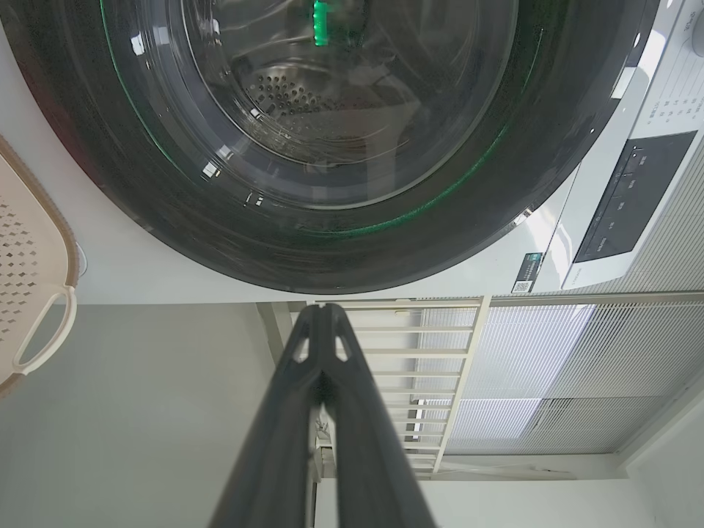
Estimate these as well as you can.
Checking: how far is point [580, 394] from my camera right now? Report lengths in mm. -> I'd say 2269 millimetres.
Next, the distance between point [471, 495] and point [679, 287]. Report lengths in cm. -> They're about 182.5 centimetres apart.
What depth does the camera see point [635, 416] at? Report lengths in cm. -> Point [635, 416] sits about 237.1 centimetres away.
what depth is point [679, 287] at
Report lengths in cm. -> The depth is 178.8 centimetres.
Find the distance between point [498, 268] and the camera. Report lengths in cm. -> Approximately 41.3 centimetres.
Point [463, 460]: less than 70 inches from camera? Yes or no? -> no
